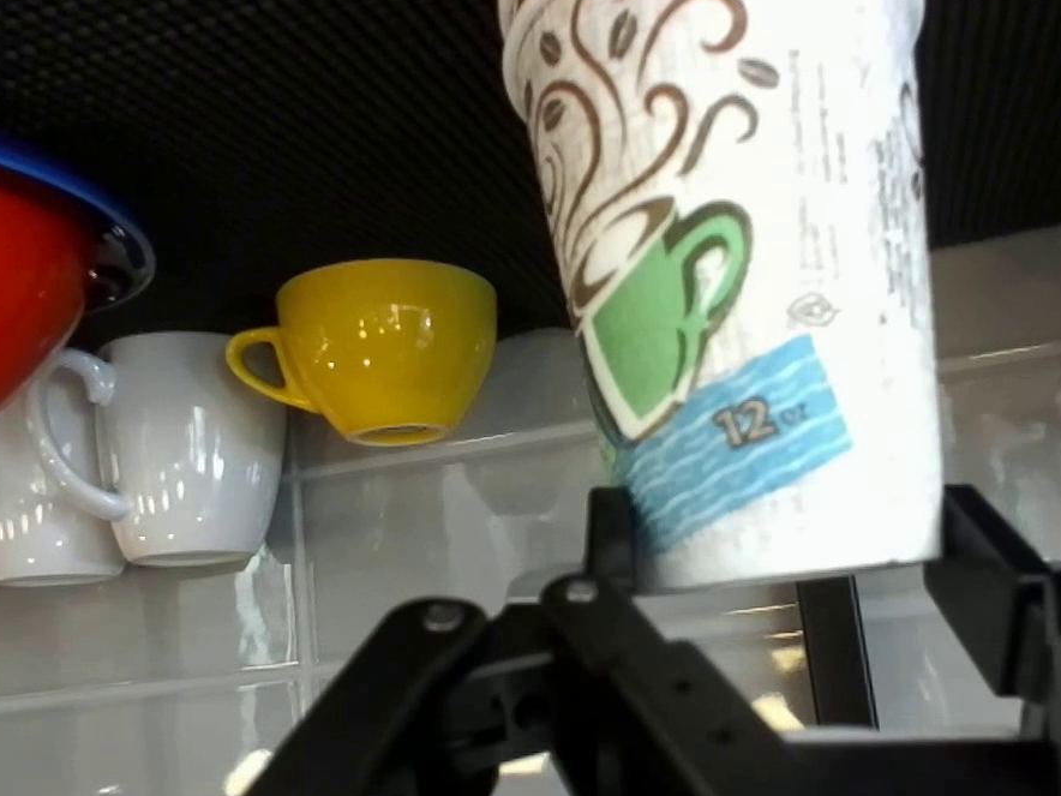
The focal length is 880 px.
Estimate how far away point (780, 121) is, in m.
0.14
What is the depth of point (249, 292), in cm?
36.2
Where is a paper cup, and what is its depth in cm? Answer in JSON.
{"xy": [749, 293], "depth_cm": 14.1}
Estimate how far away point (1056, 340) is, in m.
0.39
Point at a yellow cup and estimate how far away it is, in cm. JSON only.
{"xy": [390, 346], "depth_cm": 35.0}
